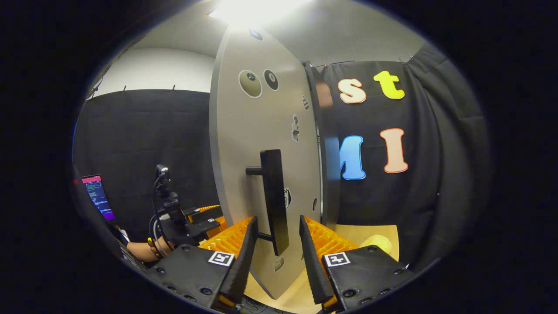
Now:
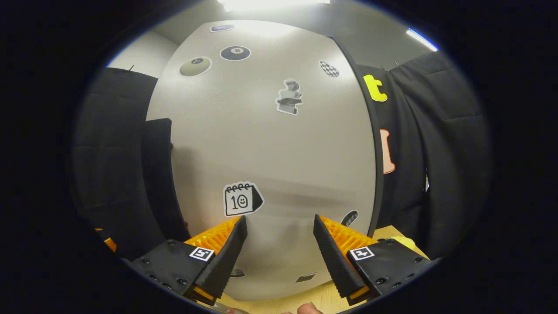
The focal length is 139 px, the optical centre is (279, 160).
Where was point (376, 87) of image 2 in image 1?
[392, 83]
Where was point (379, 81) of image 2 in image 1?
[395, 76]
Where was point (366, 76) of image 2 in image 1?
[380, 73]
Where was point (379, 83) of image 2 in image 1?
[395, 79]
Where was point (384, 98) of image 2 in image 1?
[401, 95]
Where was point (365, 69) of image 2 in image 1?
[379, 66]
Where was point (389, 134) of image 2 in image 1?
[404, 133]
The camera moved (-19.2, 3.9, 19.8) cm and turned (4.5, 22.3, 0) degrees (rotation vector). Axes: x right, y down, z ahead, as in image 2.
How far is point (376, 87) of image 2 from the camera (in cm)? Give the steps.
In image 1: (392, 83)
Lens distortion: too large to triangulate
Depth ≈ 66.4 cm
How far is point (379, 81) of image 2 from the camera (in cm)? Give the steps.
In image 1: (395, 76)
Lens distortion: too large to triangulate
Depth ≈ 66.3 cm
